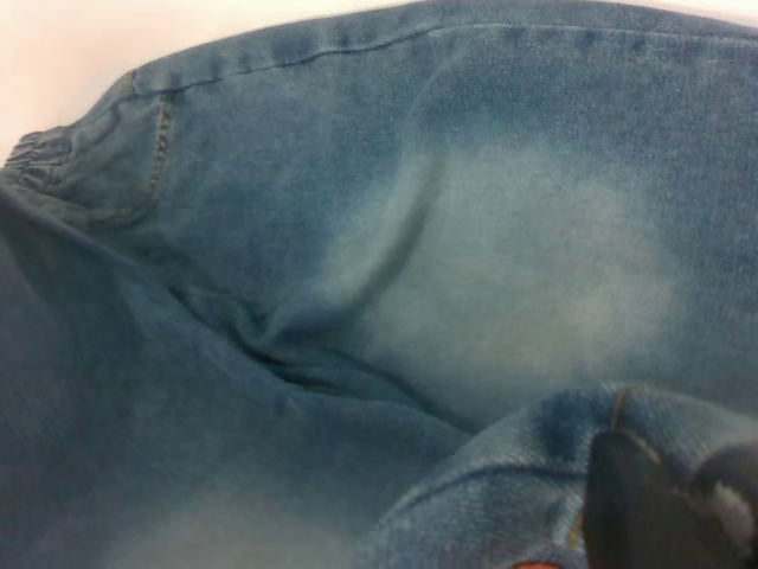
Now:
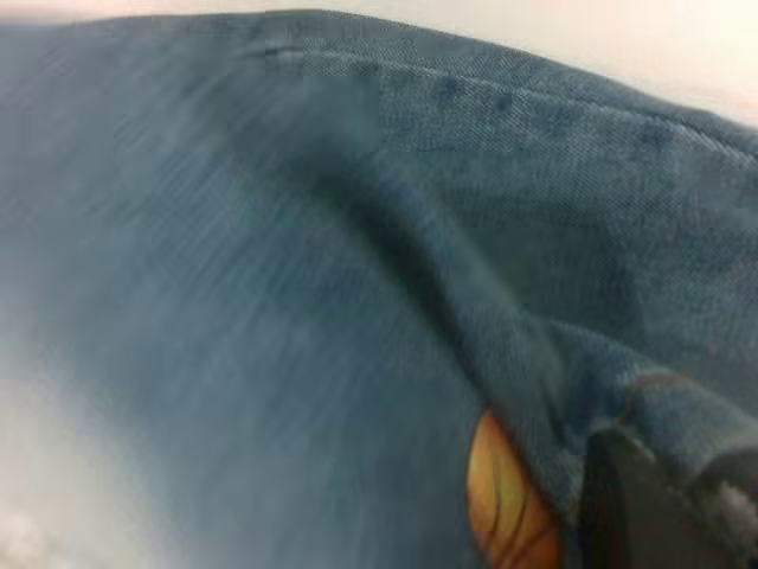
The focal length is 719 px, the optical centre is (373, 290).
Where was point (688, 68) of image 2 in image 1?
out of view
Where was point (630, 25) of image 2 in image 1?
out of view
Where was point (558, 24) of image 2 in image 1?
out of view
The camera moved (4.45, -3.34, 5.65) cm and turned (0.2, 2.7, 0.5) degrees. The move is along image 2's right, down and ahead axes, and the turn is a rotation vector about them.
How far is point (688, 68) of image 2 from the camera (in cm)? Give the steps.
Match in image 1: out of view, so can't triangulate
Depth by eye ≈ 22.4 cm
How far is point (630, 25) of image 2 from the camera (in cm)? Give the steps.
Match in image 1: out of view, so can't triangulate
Depth by eye ≈ 23.4 cm
